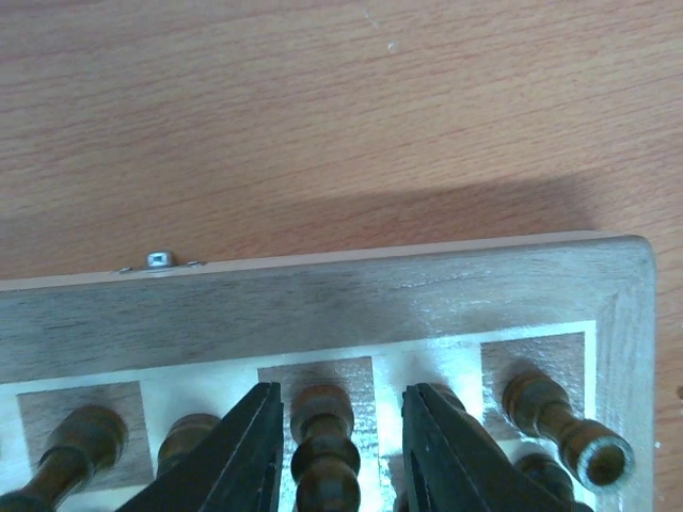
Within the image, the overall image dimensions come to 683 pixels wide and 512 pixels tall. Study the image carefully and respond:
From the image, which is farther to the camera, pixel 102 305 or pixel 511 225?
pixel 511 225

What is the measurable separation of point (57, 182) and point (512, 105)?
0.142 meters

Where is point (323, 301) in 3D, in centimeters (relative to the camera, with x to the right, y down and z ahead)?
(-0.4, 1.2, 10.9)

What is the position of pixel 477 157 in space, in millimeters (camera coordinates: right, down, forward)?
(44, -32, 133)

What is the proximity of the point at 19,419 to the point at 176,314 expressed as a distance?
0.162 feet

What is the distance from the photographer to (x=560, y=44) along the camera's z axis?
5.12 inches

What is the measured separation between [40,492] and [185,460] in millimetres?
46

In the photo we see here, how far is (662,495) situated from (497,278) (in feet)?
0.401

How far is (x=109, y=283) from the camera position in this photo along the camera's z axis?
10.6cm

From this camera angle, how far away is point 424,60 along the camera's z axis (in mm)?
127

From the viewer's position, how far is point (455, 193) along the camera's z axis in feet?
0.439

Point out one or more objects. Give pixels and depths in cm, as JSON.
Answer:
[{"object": "small metal clasp", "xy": [159, 259], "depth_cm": 12.6}, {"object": "board", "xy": [320, 299], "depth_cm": 10.9}, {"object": "bare worktop", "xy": [320, 107], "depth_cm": 12.7}]

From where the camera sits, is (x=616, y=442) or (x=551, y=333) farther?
(x=551, y=333)

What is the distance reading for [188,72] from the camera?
122mm

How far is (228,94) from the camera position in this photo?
0.407ft

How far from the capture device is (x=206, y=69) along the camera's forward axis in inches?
4.82

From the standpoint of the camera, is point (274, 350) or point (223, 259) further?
point (223, 259)

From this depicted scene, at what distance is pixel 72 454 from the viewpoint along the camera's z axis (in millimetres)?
94
